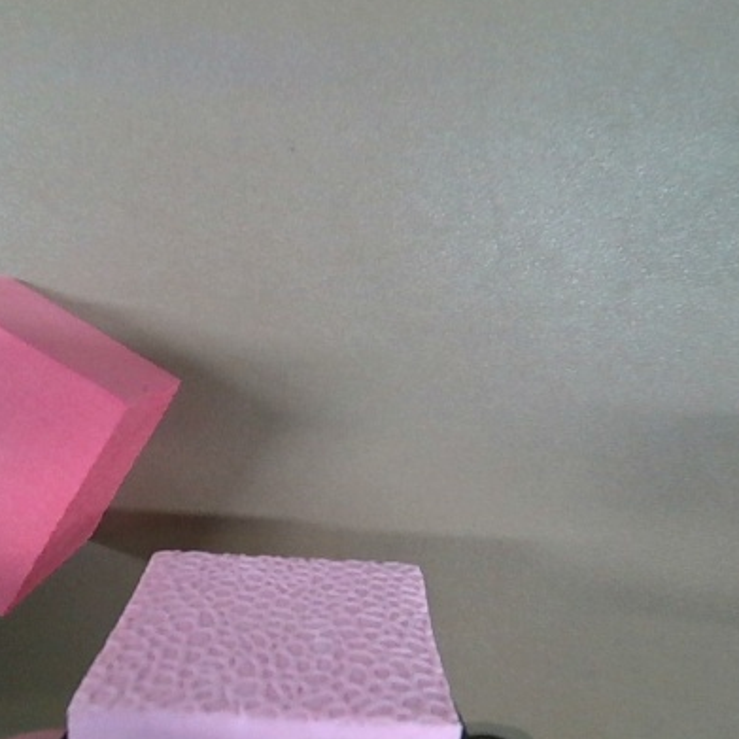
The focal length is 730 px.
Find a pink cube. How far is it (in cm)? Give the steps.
Pixel: (267, 683)
Endpoints: (70, 707), (454, 707)
Span in pixels = 454 − 70 = 384 px
Actual span ≈ 6.4 cm
Distance = focal length × actual span ÷ span in pixels = 730 × 6.4 ÷ 384 = 12.2 cm
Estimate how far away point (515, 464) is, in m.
0.223
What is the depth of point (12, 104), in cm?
20.8
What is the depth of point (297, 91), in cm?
20.7
